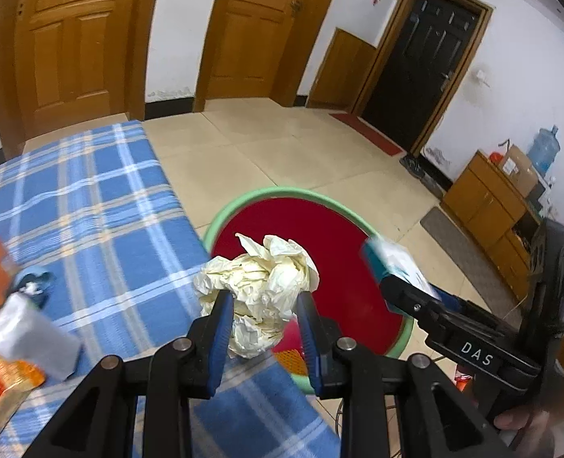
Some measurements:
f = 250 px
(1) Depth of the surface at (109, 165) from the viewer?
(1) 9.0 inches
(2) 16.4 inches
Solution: (1)
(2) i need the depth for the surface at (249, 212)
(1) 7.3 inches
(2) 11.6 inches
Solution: (2)
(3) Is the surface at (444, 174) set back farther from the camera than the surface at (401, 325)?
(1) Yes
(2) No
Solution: (1)
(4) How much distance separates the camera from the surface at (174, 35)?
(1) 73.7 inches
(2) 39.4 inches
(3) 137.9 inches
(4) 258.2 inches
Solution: (2)
